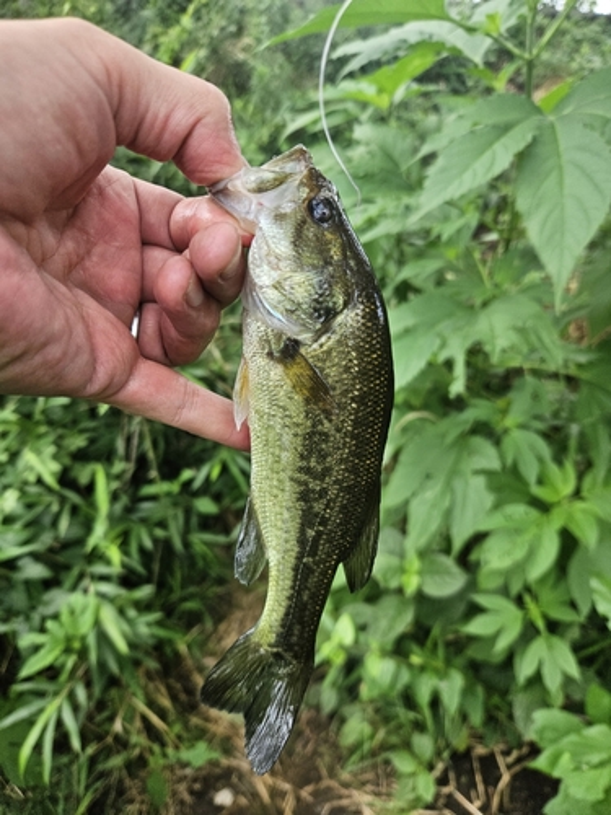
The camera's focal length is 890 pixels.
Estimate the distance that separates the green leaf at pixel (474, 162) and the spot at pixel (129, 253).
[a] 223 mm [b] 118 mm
[a]
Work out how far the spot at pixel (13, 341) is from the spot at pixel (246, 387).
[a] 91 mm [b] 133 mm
[b]
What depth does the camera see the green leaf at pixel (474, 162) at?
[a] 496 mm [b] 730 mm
[a]
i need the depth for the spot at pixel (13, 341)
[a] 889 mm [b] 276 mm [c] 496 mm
[c]
